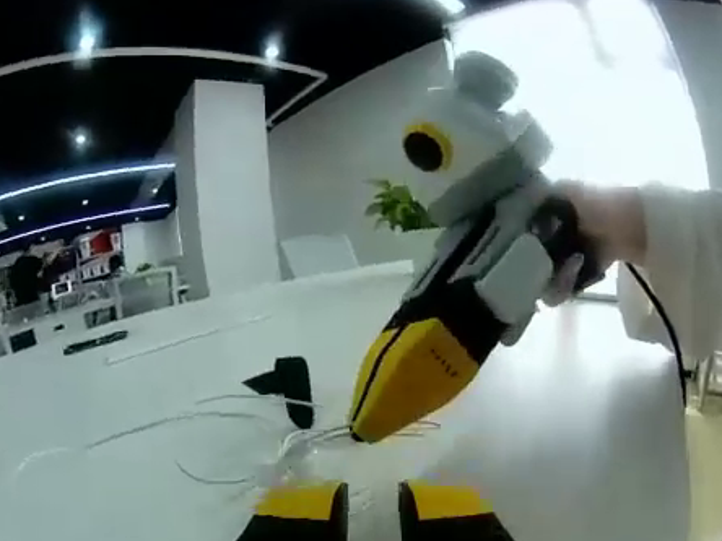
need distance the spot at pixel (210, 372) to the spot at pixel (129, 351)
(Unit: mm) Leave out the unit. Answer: 297
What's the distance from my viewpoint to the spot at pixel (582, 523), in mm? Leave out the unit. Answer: 73
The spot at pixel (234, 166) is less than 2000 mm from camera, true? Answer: no
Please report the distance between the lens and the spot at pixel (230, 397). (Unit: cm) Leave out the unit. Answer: 24.1
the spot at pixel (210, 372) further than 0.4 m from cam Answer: no
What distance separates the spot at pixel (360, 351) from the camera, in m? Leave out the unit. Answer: 0.310
